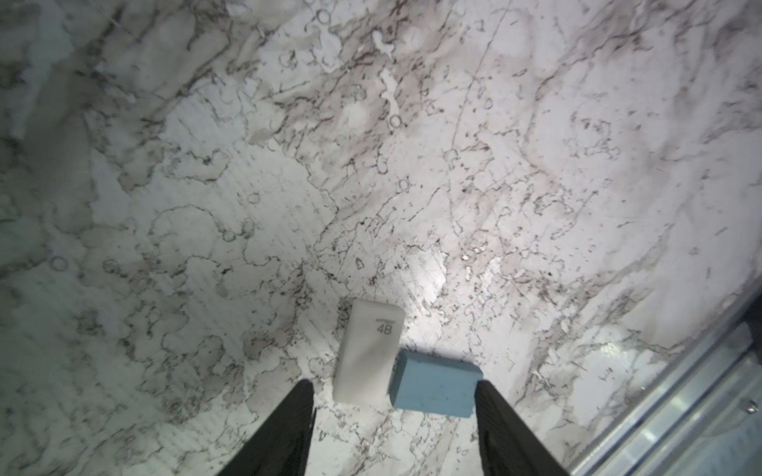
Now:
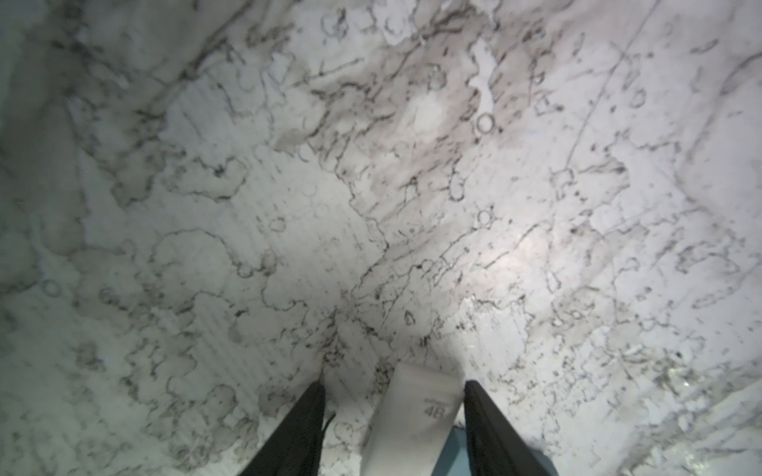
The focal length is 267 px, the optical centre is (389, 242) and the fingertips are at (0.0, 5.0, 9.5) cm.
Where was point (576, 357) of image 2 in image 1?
[482, 283]
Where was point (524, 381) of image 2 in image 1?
[450, 306]
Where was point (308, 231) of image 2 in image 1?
[278, 201]
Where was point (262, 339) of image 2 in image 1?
[245, 291]
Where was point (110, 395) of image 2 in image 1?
[108, 357]
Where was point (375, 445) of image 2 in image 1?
[342, 371]
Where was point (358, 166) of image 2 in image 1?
[311, 152]
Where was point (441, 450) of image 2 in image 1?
[392, 371]
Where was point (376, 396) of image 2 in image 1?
[340, 330]
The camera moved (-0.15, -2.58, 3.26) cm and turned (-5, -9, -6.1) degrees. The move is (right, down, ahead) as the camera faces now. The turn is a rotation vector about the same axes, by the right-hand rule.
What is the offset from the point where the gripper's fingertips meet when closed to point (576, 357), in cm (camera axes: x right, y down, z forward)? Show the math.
Same point in image 1: (482, 283)
Lens distortion: small
Corrected for the turn = (482, 283) rotated by (5, 9, 6.1) degrees = (527, 274)
Parallax in y = 274 - 357 = -83 px
Pixels from centre = 274 - 242 = 32 px
Depth = (focal length · move down - pixels from centre · move ahead) / parallax = (267 · (-2.58) - 32 · 3.26) / (-83) = (-688.86 - 104.32) / (-83) = -793.18 / (-83) = 9.6 cm
Right of the camera ≈ 6.7 cm
Down from the camera ≈ 3.9 cm
From the fingertips = (right, down, depth) - fingertips = (6.7, 3.9, 9.6) - (0.0, 5.0, 9.5) = (6.7, -1.1, 0.1) cm
Would closing now pinch that exact spot? no
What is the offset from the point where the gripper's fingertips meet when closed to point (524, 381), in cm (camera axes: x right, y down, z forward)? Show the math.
Same point in image 1: (450, 306)
Lens distortion: small
Corrected for the turn = (450, 306) rotated by (5, 9, 6.1) degrees = (488, 293)
Parallax in y = 293 - 381 = -88 px
Pixels from centre = 293 - 242 = 51 px
Depth = (focal length · move down - pixels from centre · move ahead) / parallax = (267 · (-2.58) - 51 · 3.26) / (-88) = (-688.86 - 166.26) / (-88) = -855.12 / (-88) = 9.7 cm
Right of the camera ≈ 4.9 cm
Down from the camera ≈ 4.8 cm
From the fingertips = (right, down, depth) - fingertips = (4.9, 4.8, 9.7) - (0.0, 5.0, 9.5) = (4.9, -0.2, 0.2) cm
Would closing now pinch that exact spot? maybe
